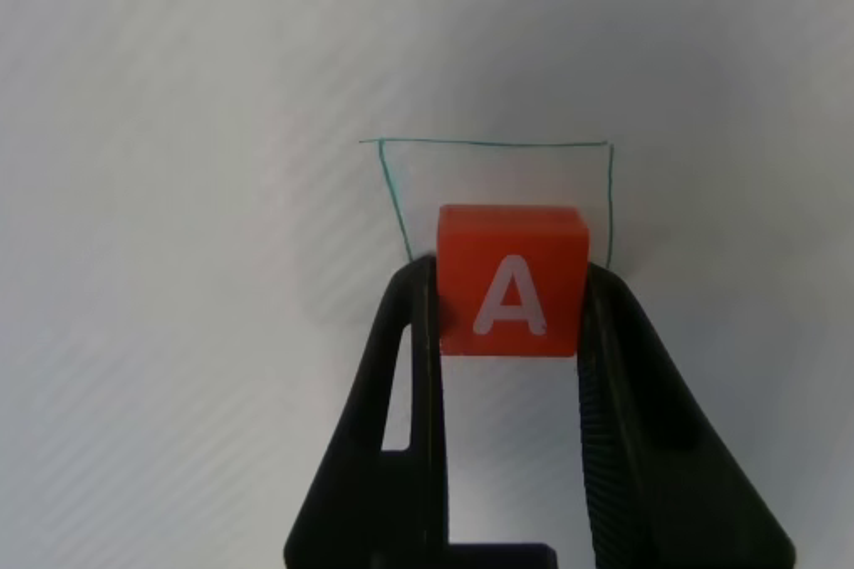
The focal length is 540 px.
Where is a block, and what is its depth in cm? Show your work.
Pixel: (512, 249)
Edge pixels: (438, 279), (584, 282)
Apparent size = √((584 − 438)² + (282 − 279)²) = 146 px
Real size ≈ 2.9 cm
Distance = focal length × real size ÷ apparent size = 540 × 2.9 ÷ 146 = 10.7 cm
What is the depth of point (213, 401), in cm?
13.9
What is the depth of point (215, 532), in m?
0.159
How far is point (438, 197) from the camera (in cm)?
11.6
